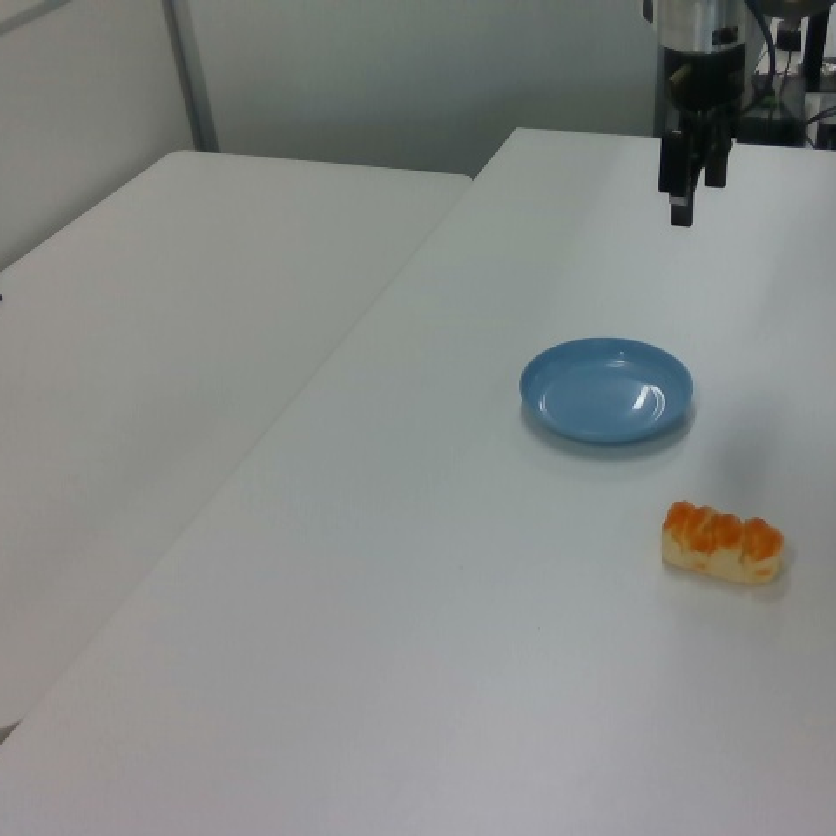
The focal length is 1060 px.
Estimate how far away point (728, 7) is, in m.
0.93
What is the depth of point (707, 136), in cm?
101.7
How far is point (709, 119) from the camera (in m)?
1.02
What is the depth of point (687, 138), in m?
0.98
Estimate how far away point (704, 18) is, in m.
0.94
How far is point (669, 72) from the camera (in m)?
0.99
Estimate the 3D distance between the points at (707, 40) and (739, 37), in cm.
3.0
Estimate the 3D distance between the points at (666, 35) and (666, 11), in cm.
2.2
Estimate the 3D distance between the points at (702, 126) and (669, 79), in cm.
5.5
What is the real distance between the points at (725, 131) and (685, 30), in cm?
13.5
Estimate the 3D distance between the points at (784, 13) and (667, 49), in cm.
17.7
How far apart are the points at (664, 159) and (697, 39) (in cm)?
11.0
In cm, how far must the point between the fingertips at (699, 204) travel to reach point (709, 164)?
5.0
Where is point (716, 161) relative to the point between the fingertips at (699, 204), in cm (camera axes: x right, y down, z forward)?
2.1, -4.7, 1.0
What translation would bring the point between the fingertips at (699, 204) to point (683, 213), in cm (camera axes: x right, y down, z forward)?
-2.7, 1.8, -4.9
